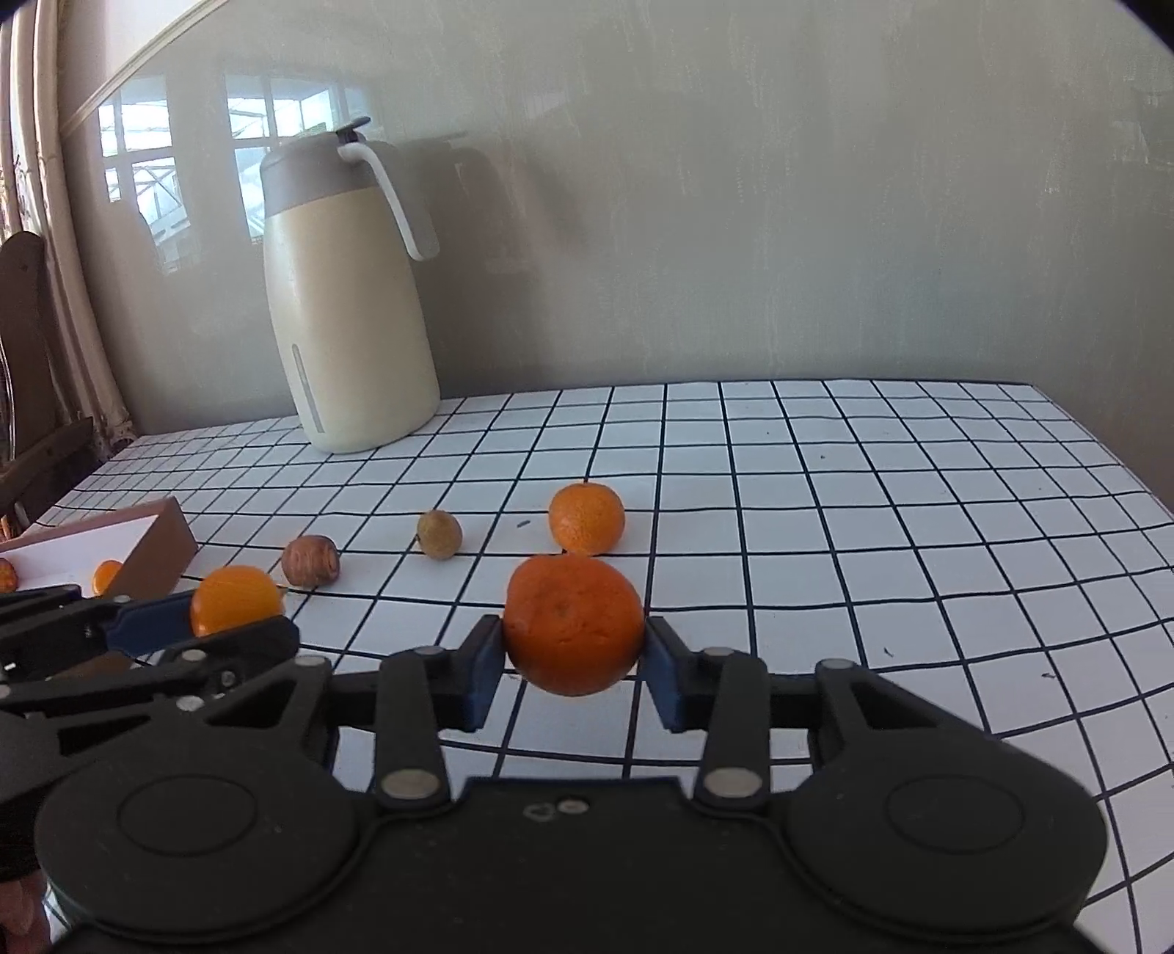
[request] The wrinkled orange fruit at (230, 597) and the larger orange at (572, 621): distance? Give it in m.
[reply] approximately 0.120 m
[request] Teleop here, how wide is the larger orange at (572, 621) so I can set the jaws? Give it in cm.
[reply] approximately 3.5 cm
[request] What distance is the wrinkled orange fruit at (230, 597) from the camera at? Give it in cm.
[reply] approximately 15.8 cm
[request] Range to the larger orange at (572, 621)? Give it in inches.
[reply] approximately 5.1 in
